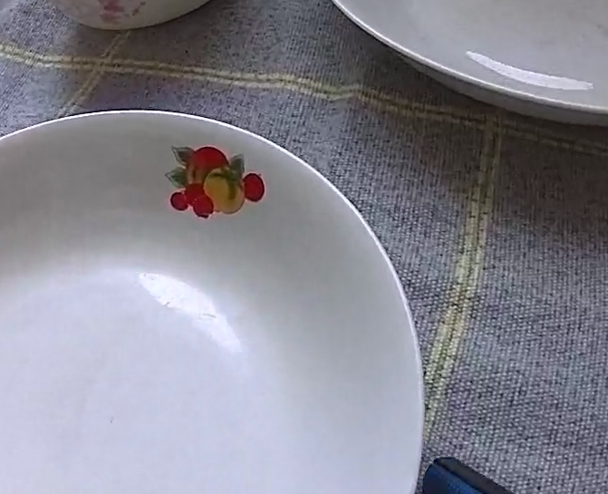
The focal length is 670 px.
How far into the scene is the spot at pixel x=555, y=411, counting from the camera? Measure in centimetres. 15.8 cm
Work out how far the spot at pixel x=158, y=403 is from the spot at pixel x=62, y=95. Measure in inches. 5.6 in
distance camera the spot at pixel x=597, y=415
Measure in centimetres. 15.6 cm
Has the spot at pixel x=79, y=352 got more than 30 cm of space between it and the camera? No
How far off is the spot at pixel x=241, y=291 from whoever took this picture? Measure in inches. 7.1 in
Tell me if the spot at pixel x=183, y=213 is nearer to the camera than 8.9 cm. No
